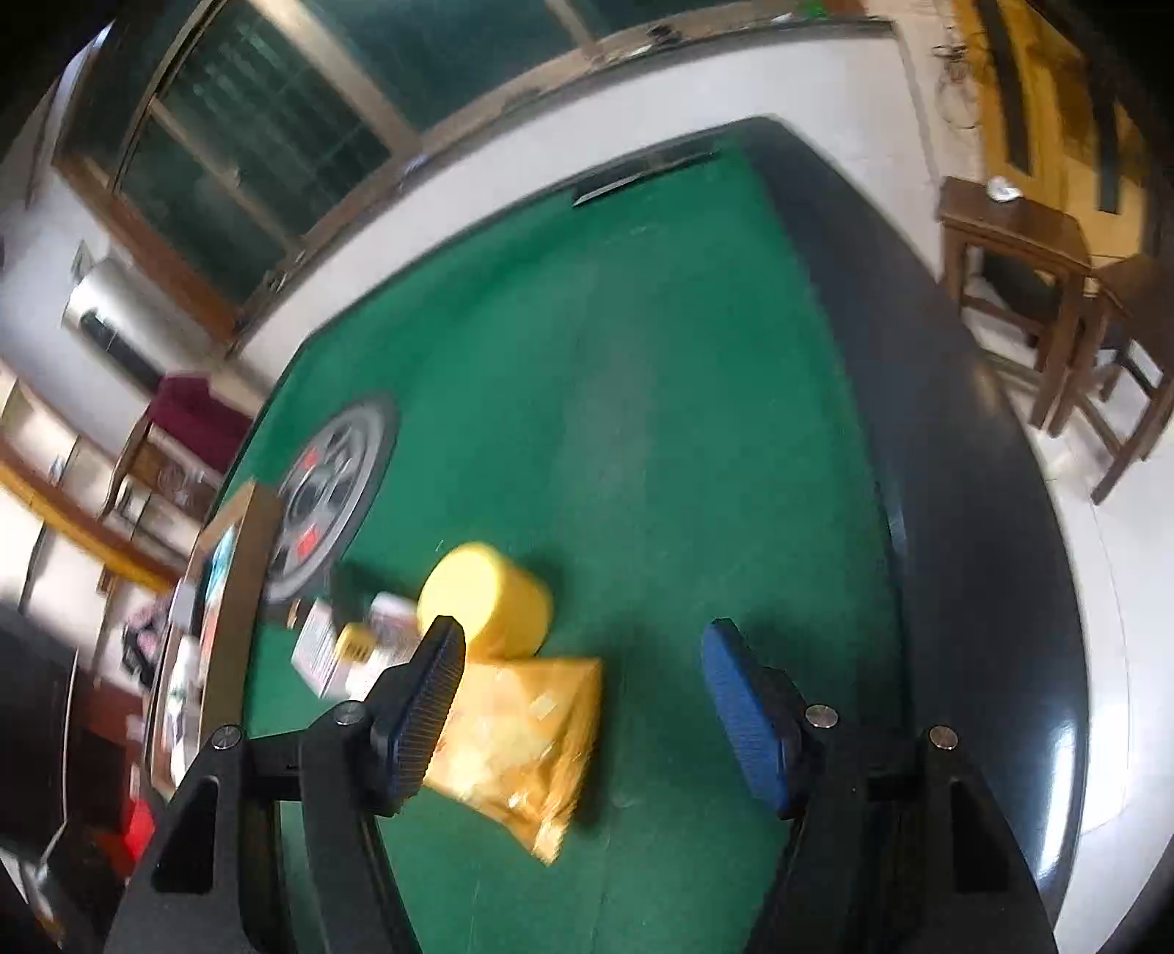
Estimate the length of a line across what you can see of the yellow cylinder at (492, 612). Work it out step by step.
Real size ~ 4.9 cm
Opposite edges: (433, 570), (540, 646)
Size in pixels = sqrt((540 - 433)**2 + (646 - 570)**2) = 131 px
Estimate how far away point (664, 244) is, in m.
0.273
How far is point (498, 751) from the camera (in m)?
0.122
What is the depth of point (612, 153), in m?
0.879
